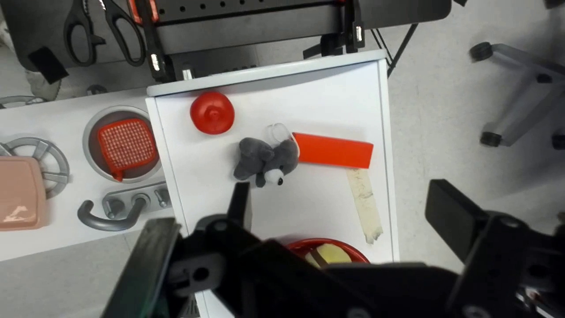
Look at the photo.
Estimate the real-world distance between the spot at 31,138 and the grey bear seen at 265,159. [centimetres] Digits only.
55.8
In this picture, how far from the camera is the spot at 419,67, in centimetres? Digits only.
123.4
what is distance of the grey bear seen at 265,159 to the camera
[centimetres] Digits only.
31.4
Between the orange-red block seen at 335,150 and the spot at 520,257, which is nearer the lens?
spot at 520,257
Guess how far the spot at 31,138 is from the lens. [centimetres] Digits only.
62.2
